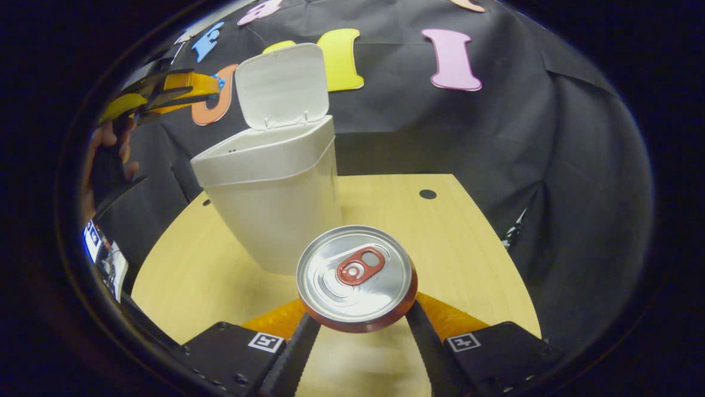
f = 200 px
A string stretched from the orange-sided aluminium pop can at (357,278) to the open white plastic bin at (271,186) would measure 17.2 cm.
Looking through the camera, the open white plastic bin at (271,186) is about 21.5 cm away.
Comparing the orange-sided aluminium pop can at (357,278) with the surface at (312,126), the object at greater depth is the surface at (312,126).
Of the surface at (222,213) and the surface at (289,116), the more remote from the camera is the surface at (289,116).
